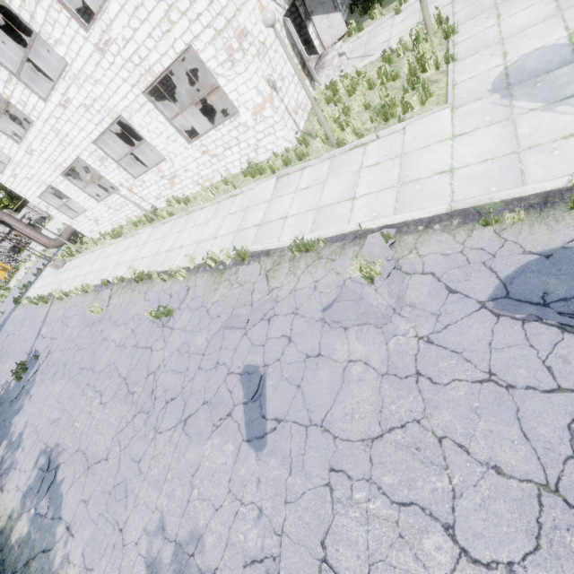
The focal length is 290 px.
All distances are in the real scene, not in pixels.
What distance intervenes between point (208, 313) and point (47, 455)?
6512 millimetres

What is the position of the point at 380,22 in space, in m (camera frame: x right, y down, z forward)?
(3.76, -10.61, 11.52)

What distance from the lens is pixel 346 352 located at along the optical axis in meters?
4.71

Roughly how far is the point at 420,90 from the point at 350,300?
5.54 metres

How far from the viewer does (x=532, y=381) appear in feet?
10.6

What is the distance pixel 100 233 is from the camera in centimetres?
1862

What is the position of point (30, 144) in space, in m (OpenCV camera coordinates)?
(-12.31, -6.83, 13.80)

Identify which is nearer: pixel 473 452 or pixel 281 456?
pixel 473 452

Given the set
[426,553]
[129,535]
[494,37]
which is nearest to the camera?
[426,553]

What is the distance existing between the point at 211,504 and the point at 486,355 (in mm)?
4695

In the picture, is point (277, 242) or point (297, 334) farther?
point (277, 242)

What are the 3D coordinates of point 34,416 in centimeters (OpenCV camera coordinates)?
(-911, 467, 1035)

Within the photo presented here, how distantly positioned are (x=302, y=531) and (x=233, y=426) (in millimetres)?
2011

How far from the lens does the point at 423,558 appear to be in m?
2.97

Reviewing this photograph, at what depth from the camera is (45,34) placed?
9008 millimetres

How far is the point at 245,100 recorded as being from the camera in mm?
9109

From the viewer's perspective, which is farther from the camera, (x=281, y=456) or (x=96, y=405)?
(x=96, y=405)

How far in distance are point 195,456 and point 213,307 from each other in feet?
11.5

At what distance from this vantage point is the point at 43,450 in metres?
8.66

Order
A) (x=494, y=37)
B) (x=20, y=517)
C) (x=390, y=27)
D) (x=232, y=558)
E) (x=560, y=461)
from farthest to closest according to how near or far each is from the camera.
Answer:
(x=390, y=27)
(x=20, y=517)
(x=494, y=37)
(x=232, y=558)
(x=560, y=461)

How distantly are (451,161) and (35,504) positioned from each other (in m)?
12.7

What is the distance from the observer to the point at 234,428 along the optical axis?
17.0 feet

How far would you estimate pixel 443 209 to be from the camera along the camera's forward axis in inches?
197
